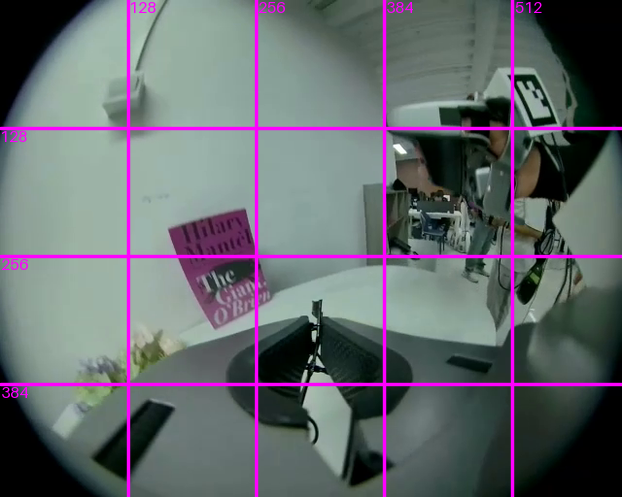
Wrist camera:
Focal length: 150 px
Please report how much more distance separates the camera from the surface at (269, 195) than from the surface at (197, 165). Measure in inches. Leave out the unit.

5.9

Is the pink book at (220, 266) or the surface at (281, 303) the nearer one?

pink book at (220, 266)

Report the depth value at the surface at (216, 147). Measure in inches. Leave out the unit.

11.0

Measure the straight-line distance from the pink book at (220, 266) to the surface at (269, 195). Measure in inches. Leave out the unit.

9.7

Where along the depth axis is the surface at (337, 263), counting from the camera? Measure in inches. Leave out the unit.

27.8

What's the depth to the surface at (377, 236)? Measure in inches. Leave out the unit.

33.0

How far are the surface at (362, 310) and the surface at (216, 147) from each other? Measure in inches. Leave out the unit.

20.5

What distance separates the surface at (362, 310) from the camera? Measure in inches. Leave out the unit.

11.7

